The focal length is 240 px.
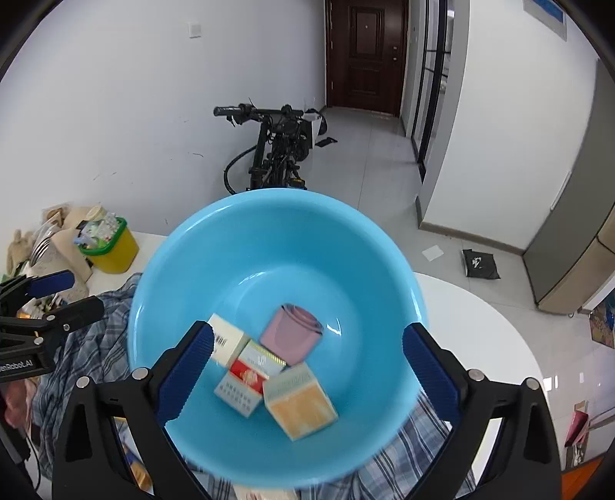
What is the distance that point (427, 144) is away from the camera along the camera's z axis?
1796 mm

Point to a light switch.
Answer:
[193, 29]

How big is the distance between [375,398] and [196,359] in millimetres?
164

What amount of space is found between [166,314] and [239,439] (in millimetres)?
157

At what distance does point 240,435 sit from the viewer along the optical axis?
0.614 ft

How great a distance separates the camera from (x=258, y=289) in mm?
311

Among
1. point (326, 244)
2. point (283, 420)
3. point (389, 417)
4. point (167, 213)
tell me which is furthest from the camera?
point (167, 213)

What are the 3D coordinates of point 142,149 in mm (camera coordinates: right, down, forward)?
(-565, -385, 632)

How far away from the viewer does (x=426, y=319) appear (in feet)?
0.577

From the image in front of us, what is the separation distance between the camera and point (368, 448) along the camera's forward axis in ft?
0.429

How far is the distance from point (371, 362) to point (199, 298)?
0.212 metres

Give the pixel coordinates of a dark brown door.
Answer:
(365, 53)

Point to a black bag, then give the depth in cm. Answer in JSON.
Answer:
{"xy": [480, 264], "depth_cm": 110.6}

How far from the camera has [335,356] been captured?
0.259 metres

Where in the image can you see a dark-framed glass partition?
(430, 77)

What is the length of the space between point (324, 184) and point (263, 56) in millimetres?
1028

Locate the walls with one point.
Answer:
[115, 96]

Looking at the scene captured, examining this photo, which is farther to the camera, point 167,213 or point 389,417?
point 167,213

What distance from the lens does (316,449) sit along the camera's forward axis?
0.156m

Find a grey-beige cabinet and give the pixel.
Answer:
[577, 215]

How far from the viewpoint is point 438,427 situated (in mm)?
200

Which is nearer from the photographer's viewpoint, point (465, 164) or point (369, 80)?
point (465, 164)

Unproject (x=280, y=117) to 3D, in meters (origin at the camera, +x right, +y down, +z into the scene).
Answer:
(-0.078, -0.488, 0.716)
